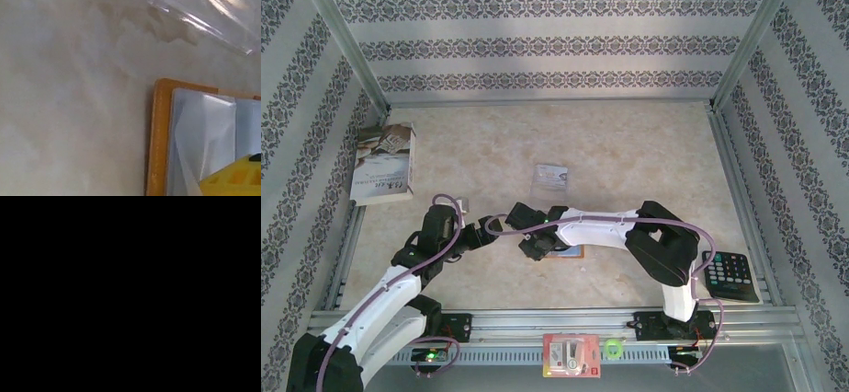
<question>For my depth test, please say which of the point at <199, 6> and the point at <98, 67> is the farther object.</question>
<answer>the point at <199, 6></answer>
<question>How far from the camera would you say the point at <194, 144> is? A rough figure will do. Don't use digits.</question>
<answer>two hundred thirty-seven millimetres</answer>
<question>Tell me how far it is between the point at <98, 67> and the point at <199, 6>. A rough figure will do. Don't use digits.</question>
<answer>ninety-seven millimetres</answer>
